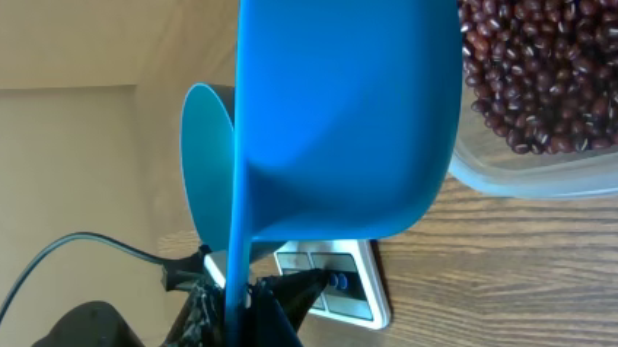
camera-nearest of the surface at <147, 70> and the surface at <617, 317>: the surface at <617, 317>
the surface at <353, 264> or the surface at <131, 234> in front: the surface at <353, 264>
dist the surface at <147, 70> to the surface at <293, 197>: 99.2 cm
